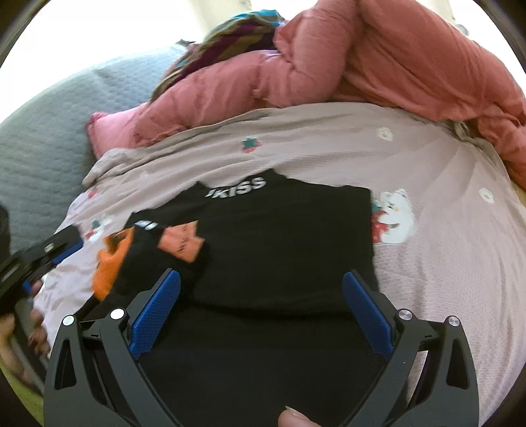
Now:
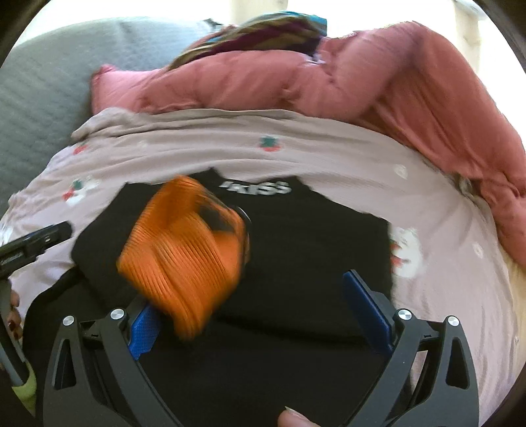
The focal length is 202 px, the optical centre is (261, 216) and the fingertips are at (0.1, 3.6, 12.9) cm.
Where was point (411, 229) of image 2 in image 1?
[398, 190]
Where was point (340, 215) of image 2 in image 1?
[316, 194]
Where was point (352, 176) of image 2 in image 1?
[330, 153]
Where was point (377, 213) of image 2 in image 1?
[356, 183]
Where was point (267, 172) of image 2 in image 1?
[246, 172]
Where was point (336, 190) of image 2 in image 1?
[314, 171]
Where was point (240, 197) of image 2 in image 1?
[222, 201]
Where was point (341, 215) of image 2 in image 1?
[318, 194]
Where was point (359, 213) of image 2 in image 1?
[335, 187]
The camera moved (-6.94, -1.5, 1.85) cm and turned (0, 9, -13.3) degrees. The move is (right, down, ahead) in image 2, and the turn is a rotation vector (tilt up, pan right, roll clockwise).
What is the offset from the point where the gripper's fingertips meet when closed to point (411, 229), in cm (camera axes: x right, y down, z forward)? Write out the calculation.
Match in image 1: (398, 190)
Lens distortion: too large to triangulate
Depth ≈ 24.3 cm
Right of the camera ≈ 22.6 cm
Down from the camera ≈ 2.0 cm
Offset = (right, down, depth) - fingertips = (22.6, 2.0, 24.3) - (0.1, 3.6, 12.9) = (22.5, -1.6, 11.4) cm
Between the fingers? no
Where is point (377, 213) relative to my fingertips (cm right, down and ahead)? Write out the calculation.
Match in image 1: (356, 183)
Lens distortion: too large to triangulate
Depth ≈ 26.4 cm
Right of the camera ≈ 17.2 cm
Down from the camera ≈ -0.4 cm
Offset = (right, down, depth) - fingertips = (17.2, -0.4, 26.4) - (0.1, 3.6, 12.9) = (17.1, -4.0, 13.5) cm
Between the fingers? no
